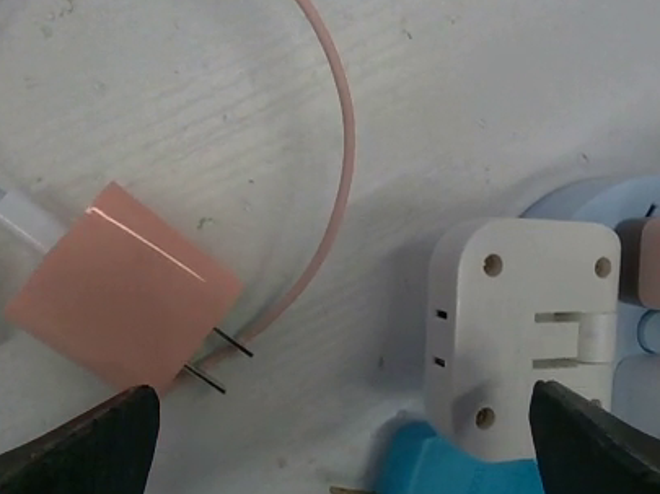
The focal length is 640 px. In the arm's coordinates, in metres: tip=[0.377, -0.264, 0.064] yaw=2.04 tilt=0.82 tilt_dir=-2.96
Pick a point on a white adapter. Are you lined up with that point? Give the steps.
White adapter: at (523, 291)
Spot straight below the gripper: (302, 355)
Error right in the picture ≈ 0.050 m
Error up in the picture ≈ 0.023 m
Picture right, in the arm's axes = (cos(yaw), sin(yaw)) = (cos(2.04), sin(2.04)) = (-0.452, 0.892)
Picture up, in the arm's axes = (-sin(yaw), cos(yaw)) = (-0.892, -0.452)
Move = error right × picture right + error up × picture up = 0.050 × (-0.452, 0.892) + 0.023 × (-0.892, -0.452) = (-0.043, 0.034) m
Goal = tip + move = (0.377, -0.264) + (-0.043, 0.034) = (0.334, -0.230) m
Length of the move = √((-0.043)² + 0.034²) = 0.055 m
Lined up (within 0.02 m)? 0.055 ≥ 0.02, so no
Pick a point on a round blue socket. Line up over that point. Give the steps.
Round blue socket: at (610, 201)
Spot straight below the gripper: (302, 355)
Error right in the picture ≈ 0.092 m
Error up in the picture ≈ 0.049 m
Picture right, in the arm's axes = (cos(yaw), sin(yaw)) = (cos(2.04), sin(2.04)) = (-0.452, 0.892)
Picture up, in the arm's axes = (-sin(yaw), cos(yaw)) = (-0.892, -0.452)
Move = error right × picture right + error up × picture up = 0.092 × (-0.452, 0.892) + 0.049 × (-0.892, -0.452) = (-0.085, 0.060) m
Goal = tip + move = (0.377, -0.264) + (-0.085, 0.060) = (0.292, -0.204) m
Length of the move = √((-0.085)² + 0.060²) = 0.104 m
Lined up before the move (within 0.02 m)? 0.104 ≥ 0.02, so no
